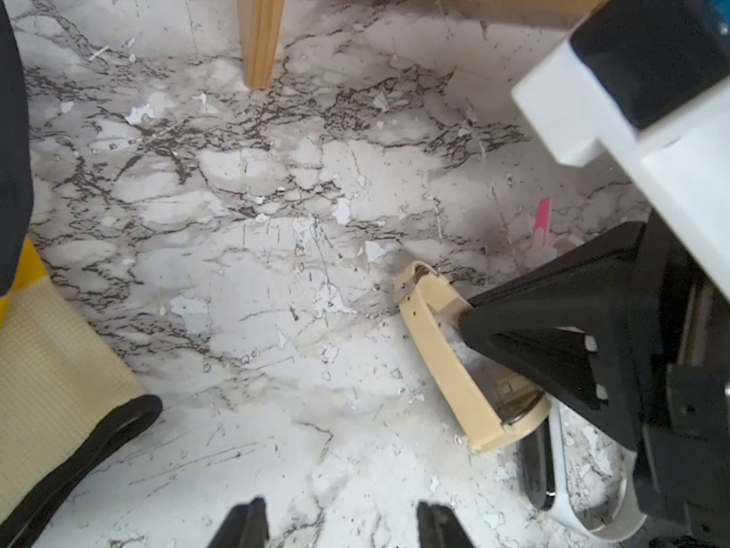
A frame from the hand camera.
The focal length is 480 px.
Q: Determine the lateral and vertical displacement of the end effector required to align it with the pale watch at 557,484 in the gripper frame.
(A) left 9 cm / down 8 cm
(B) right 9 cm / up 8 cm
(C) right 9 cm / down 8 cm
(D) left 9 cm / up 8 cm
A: C
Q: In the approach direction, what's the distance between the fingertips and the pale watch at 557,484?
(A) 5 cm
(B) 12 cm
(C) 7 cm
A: C
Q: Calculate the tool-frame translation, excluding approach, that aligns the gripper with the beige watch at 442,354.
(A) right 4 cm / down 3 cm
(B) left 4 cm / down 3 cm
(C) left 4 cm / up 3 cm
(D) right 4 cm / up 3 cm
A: A
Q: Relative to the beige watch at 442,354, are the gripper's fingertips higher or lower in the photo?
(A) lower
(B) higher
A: A
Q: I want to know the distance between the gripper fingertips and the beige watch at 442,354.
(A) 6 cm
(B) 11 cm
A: B
